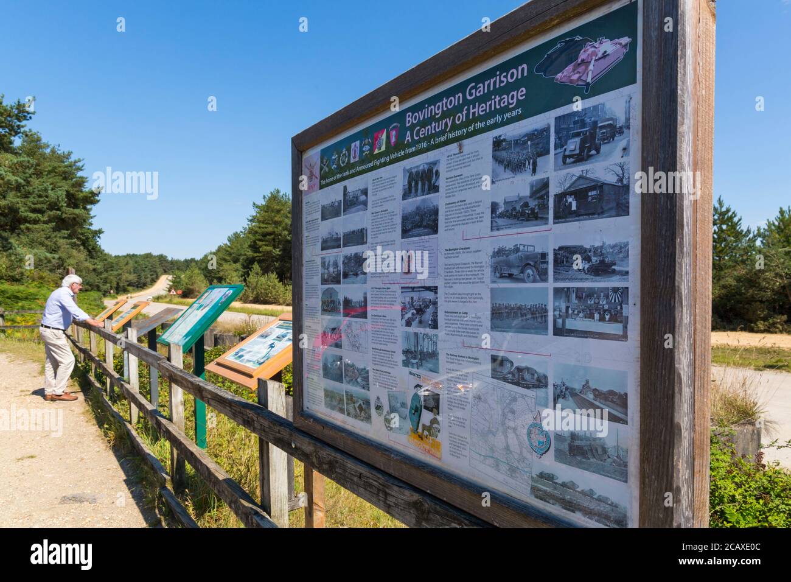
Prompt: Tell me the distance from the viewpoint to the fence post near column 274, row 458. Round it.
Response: Approximately 2.9 m

